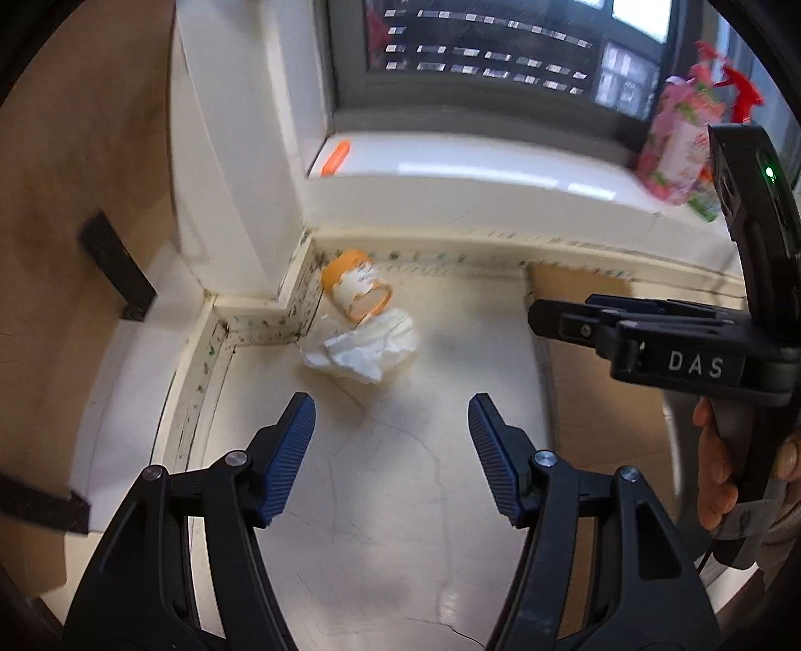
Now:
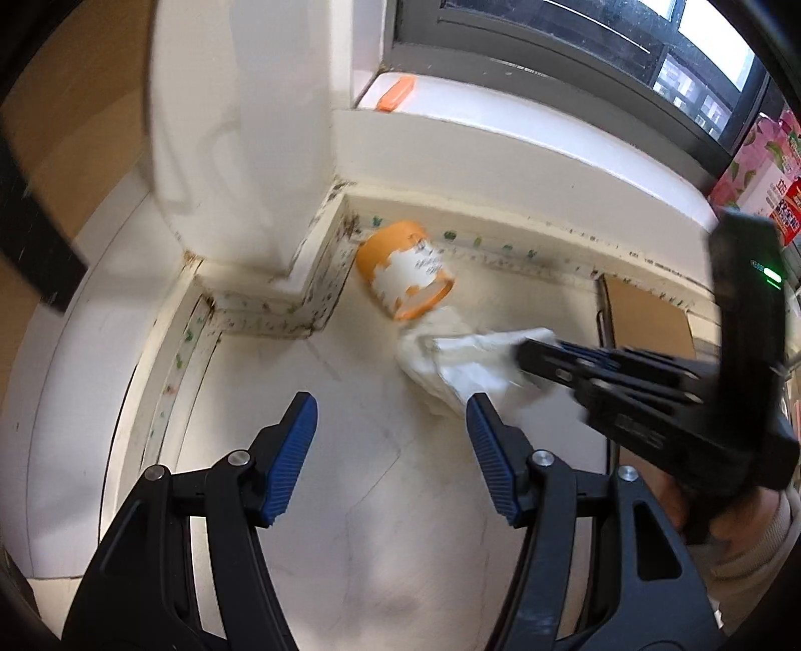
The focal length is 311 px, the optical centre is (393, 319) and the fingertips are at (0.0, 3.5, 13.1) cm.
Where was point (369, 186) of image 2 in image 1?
[329, 229]
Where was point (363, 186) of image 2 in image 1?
[324, 229]
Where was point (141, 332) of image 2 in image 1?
[178, 348]
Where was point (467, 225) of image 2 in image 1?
[406, 246]
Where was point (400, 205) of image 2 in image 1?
[353, 239]
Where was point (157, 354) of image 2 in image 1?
[190, 363]
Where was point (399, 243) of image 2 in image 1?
[347, 266]
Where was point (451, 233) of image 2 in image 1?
[395, 253]
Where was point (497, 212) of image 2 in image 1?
[428, 230]
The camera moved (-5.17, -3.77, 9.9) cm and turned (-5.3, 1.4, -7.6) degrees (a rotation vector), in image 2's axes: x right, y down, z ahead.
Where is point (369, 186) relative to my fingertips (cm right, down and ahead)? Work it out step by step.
Match in image 1: (329, 229)
Lens distortion: small
Without the rotation = (329, 229) rotated by (5.3, -1.4, 7.6) degrees = (334, 188)
Shift in x = 334 - 369 = -35 px
Pixels from centre = 334 - 393 = -59 px
Depth = (focal length × move right - pixels from centre × move ahead) / shift = (311 × (-5.17) - (-59) × 9.9) / (-35) = (-1607.87 - (-584.1)) / (-35) = -1023.77 / (-35) = 29.3 cm
Right of the camera ≈ -2.4 cm
Down from the camera ≈ -13.5 cm
From the fingertips = (right, down, depth) - fingertips = (-2.4, -13.5, 29.3) - (0.0, 3.5, 13.1) = (-2.4, -17.0, 16.2) cm
Between the fingers? no
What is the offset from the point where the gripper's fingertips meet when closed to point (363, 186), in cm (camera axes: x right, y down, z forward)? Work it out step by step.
Match in image 1: (324, 229)
Lens distortion: small
Without the rotation = (324, 229) rotated by (5.3, -1.4, 7.6) degrees = (329, 187)
Shift in x = 329 - 363 = -34 px
Pixels from centre = 329 - 393 = -64 px
Depth = (focal length × move right - pixels from centre × move ahead) / shift = (311 × (-5.17) - (-64) × 9.9) / (-34) = (-1607.87 - (-633.6)) / (-34) = -974.27 / (-34) = 28.7 cm
Right of the camera ≈ -3.0 cm
Down from the camera ≈ -13.2 cm
From the fingertips = (right, down, depth) - fingertips = (-3.0, -13.2, 28.7) - (0.0, 3.5, 13.1) = (-3.0, -16.7, 15.6) cm
Between the fingers? no
